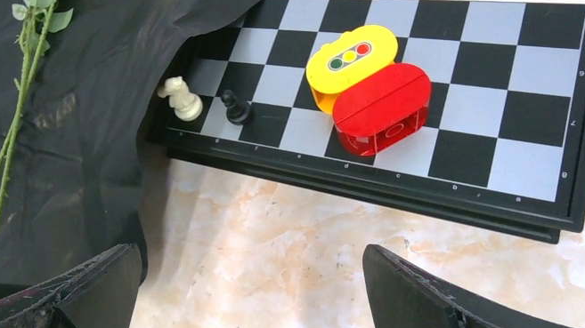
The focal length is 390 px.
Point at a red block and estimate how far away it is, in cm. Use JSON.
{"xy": [379, 114], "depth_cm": 24.3}
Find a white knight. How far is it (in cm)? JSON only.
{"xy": [186, 102], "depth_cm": 31.4}
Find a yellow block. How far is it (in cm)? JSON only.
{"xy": [351, 58], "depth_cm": 26.0}
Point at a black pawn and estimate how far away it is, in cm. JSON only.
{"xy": [238, 107], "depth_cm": 30.2}
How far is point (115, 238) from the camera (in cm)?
31.6
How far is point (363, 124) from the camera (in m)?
0.24
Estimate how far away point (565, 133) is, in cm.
23.5
